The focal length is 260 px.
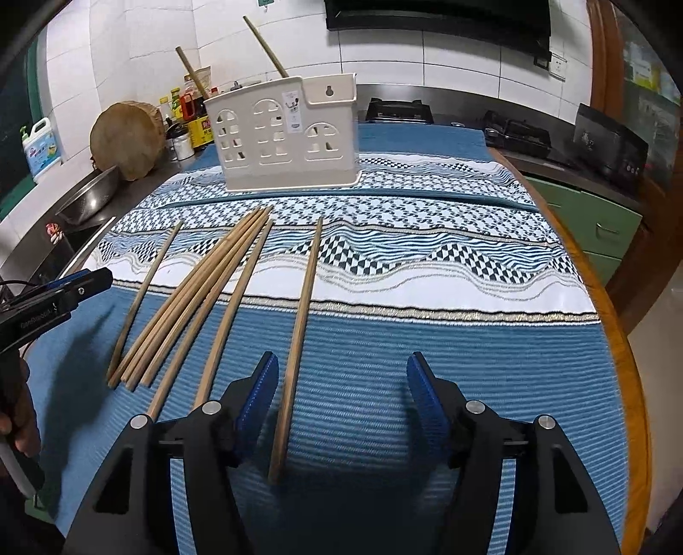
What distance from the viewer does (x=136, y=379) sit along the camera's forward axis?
0.15 m

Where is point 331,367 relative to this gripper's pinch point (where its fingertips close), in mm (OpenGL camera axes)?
(-7, -10, -26)

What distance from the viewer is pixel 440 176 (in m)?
0.31

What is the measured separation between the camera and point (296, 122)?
0.25 m

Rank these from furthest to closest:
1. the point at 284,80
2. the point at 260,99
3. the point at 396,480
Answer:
the point at 260,99
the point at 284,80
the point at 396,480

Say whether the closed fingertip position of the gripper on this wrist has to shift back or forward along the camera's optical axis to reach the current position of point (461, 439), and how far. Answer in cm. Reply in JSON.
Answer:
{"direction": "back", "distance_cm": 6.5}

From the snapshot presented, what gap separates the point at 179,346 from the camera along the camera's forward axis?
172 millimetres

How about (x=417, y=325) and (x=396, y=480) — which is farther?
(x=417, y=325)

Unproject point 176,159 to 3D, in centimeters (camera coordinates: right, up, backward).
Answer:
(-55.5, 44.4, -68.4)

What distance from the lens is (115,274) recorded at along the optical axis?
247mm

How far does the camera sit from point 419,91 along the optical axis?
77.7 centimetres

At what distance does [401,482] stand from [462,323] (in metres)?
0.11

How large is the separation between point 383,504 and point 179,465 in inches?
4.69

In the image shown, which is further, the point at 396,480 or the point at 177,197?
the point at 177,197

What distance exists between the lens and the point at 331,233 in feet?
0.80

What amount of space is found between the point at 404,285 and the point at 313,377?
0.310 feet

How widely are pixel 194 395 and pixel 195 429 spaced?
101 mm

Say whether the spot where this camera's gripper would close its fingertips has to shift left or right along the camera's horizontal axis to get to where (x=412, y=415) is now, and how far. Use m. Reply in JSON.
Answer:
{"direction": "right", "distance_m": 0.038}

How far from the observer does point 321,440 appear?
0.12 m

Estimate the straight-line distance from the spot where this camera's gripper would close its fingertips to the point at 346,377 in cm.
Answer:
2.5

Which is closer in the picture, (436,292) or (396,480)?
(396,480)

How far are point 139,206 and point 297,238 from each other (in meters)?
0.38

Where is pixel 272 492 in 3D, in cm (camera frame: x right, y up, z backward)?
(-3.6, -10.5, -10.5)

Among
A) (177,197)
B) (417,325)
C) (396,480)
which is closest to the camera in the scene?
(396,480)

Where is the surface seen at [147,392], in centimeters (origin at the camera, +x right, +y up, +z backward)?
(-14.2, -7.5, -14.4)

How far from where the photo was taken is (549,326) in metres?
0.15

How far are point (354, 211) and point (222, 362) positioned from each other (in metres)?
0.19
